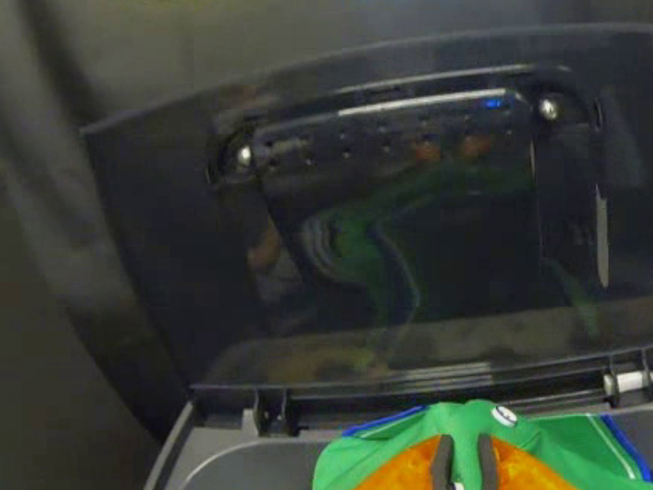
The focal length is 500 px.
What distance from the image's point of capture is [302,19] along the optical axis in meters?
0.719

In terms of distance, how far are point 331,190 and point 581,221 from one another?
0.414 ft

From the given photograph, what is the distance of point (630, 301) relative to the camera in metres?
0.235

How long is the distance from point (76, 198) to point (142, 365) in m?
0.375

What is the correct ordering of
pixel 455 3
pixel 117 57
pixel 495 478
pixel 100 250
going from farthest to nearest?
pixel 100 250
pixel 117 57
pixel 455 3
pixel 495 478

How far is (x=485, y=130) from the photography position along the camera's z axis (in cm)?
21.8

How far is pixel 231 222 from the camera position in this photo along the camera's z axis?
10.86 inches

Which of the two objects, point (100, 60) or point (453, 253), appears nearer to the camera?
point (453, 253)

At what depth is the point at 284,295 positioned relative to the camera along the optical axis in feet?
0.948

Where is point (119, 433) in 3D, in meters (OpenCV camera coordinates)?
(-0.179, 0.167, 0.358)

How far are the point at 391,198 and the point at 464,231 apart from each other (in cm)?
4.1

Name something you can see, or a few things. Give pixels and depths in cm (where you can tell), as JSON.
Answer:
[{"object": "green garment", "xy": [559, 461]}, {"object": "lid", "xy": [433, 205], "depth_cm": 24.2}, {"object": "hinge", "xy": [633, 381], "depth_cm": 24.5}]

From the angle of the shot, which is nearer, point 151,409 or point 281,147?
point 281,147

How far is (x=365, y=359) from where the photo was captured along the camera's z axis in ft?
0.968

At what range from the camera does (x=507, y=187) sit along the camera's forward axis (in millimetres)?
228

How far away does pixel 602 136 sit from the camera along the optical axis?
8.04 inches

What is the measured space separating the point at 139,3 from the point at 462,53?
0.766m

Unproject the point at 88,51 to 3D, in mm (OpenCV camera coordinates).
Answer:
(-454, -375, 768)
